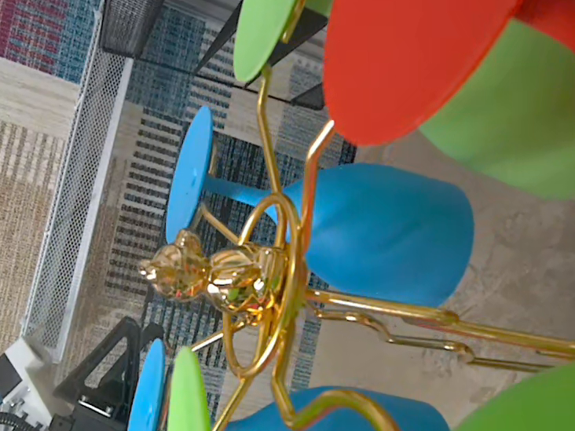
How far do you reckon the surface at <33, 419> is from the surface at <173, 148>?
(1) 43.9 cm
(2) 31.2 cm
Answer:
1
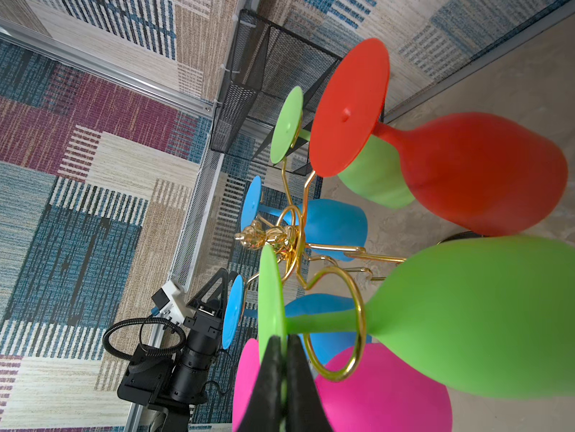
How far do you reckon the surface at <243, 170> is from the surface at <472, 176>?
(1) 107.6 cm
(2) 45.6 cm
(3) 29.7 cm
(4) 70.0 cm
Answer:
4
